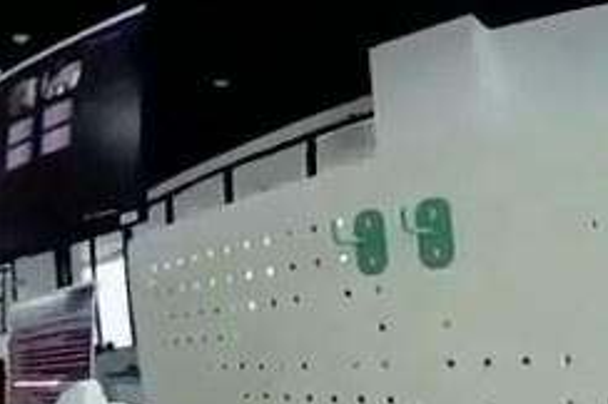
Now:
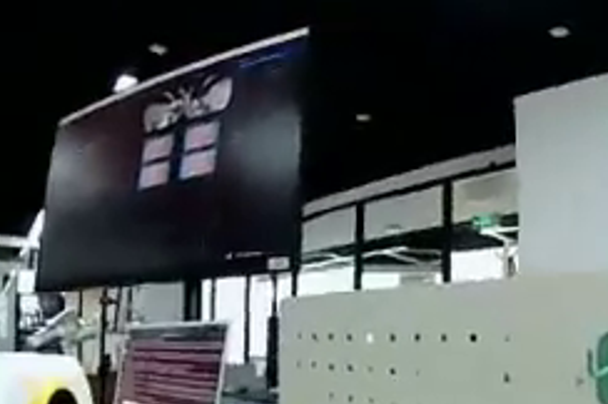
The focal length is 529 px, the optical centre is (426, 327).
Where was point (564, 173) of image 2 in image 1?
[420, 117]
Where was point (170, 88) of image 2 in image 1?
[28, 74]
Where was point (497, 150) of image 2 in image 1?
[355, 102]
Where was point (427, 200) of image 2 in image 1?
[291, 159]
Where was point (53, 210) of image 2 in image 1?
out of view
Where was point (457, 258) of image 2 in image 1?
hidden
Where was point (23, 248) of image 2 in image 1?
out of view
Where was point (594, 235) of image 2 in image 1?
hidden
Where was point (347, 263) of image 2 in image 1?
hidden
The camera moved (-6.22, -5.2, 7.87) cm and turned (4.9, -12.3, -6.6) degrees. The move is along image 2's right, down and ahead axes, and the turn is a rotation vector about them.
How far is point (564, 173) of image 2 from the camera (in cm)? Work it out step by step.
In image 1: (420, 117)
Lens distortion: too large to triangulate
Depth by eye: about 285.9 cm
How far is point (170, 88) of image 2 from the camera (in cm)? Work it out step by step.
In image 1: (28, 74)
Lens distortion: too large to triangulate
Depth by eye: about 71.5 cm
